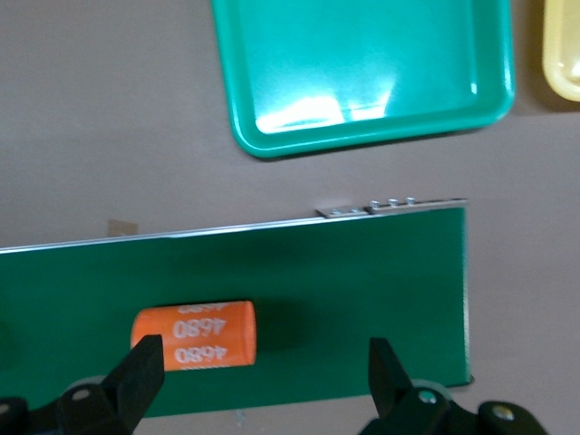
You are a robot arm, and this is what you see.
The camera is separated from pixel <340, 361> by 28cm.
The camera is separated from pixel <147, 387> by 13cm.
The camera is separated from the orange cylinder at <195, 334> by 24cm.
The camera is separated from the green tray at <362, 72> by 32cm.
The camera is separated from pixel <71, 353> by 28cm.
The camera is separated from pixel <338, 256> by 27cm.
